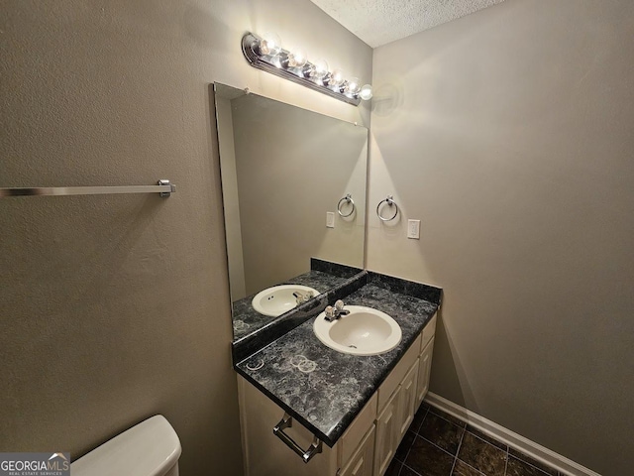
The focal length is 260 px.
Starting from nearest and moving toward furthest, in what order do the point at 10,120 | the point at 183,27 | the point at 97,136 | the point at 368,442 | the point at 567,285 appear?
the point at 10,120
the point at 97,136
the point at 183,27
the point at 368,442
the point at 567,285

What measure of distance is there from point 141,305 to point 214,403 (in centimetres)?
56

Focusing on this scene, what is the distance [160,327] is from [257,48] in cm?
110

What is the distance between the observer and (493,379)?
158 cm

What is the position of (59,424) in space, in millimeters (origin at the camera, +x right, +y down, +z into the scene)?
(-722, 525, 735)

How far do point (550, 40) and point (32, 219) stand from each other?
2.02m

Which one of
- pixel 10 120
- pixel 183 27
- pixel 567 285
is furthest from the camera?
pixel 567 285

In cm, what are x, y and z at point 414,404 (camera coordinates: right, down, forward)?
(59, 100, 158)

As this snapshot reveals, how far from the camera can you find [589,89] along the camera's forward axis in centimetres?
113

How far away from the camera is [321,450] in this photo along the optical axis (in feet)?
2.81

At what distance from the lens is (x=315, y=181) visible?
1610 millimetres

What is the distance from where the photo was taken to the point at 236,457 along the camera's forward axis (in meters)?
1.23

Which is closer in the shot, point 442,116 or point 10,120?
point 10,120

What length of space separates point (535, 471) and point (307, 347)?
1.47 meters

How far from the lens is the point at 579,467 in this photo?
139cm

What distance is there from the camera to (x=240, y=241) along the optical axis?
1165 mm

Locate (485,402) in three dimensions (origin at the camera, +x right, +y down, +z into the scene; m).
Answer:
(1.05, 1.02, 1.63)

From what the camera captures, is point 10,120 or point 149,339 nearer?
point 10,120

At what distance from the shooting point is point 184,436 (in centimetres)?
102

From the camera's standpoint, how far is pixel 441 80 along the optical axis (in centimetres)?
148

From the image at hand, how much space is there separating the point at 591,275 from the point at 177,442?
1.83m

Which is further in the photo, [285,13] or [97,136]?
[285,13]

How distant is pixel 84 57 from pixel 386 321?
158 cm
